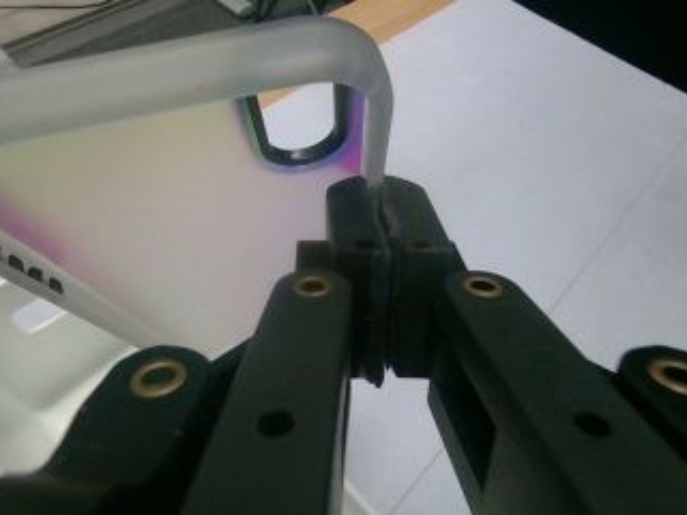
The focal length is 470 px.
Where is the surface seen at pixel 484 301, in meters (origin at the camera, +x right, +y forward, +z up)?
(0.023, 0.077, -0.007)

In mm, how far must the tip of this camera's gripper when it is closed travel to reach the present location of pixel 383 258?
20

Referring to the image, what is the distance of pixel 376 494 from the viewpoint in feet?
0.867

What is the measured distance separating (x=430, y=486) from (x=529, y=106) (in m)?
0.379

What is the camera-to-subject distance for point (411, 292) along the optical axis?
0.293ft

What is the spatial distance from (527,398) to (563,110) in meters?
0.495

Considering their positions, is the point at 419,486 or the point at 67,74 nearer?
the point at 67,74

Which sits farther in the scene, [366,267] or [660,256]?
[660,256]

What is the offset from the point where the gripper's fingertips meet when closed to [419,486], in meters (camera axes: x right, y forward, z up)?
(0.040, 0.162, -0.137)

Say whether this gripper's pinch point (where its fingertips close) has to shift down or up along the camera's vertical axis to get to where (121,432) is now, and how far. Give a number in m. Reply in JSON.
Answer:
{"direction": "down", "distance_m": 0.025}

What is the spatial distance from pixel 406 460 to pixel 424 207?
0.217 metres

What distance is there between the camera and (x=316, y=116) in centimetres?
43.1

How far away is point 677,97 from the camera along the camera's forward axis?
1.685 ft

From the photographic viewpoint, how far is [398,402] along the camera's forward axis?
0.295 m

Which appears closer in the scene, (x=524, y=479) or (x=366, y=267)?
(x=524, y=479)

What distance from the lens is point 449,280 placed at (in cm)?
8.3

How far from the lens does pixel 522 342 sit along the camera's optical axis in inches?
2.64

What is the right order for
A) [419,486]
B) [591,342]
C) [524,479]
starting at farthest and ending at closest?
[591,342] > [419,486] > [524,479]

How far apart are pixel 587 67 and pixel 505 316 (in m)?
0.562

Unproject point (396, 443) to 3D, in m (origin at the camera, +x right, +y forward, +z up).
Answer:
(0.032, 0.281, -0.112)

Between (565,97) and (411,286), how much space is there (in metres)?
0.488

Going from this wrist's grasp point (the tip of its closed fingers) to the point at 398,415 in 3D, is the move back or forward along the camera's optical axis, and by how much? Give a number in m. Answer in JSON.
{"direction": "forward", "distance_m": 0.183}

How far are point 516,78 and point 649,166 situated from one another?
0.159 m

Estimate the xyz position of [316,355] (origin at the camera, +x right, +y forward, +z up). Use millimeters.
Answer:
(-4, 65, -14)

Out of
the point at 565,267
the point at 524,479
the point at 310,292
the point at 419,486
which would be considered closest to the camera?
the point at 524,479

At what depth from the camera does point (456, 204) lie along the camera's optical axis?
391 millimetres

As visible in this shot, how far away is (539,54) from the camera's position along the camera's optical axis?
528 mm
